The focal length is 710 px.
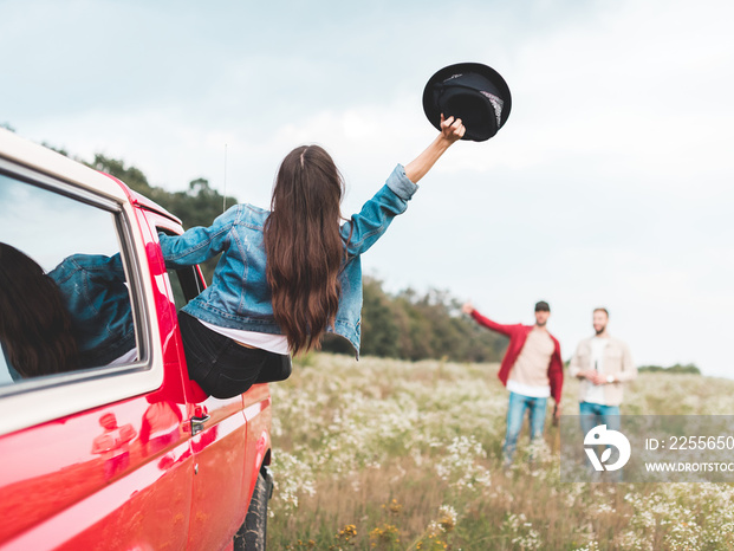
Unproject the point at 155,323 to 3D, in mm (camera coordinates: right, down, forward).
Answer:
(-719, 163, 2434)

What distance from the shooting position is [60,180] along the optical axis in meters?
1.93

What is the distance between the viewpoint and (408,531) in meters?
5.68

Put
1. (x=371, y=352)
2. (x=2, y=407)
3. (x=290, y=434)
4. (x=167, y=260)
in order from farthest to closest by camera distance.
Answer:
1. (x=371, y=352)
2. (x=290, y=434)
3. (x=167, y=260)
4. (x=2, y=407)

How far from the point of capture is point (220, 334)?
9.08 ft

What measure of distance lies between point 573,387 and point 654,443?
9.56 meters

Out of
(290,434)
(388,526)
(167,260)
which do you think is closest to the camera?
(167,260)

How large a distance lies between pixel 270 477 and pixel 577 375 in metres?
5.35

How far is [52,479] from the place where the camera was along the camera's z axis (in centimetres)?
154

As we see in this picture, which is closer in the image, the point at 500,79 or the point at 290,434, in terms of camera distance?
the point at 500,79

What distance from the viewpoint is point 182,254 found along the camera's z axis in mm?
2706

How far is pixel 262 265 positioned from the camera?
2.75 m

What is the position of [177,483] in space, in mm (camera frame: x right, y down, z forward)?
(-613, 673, 2322)

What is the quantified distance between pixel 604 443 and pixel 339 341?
144 feet

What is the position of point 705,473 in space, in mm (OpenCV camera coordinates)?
(3442, 2016, 7242)

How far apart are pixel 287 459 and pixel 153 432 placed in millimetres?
4548

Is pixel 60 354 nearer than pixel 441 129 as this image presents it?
Yes

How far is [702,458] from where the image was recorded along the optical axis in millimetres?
7857

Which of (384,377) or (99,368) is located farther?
(384,377)

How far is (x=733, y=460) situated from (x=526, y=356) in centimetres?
274

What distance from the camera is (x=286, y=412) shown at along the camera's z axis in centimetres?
1033

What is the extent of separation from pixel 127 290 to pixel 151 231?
0.78 ft

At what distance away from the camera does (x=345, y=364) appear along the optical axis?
21053 millimetres
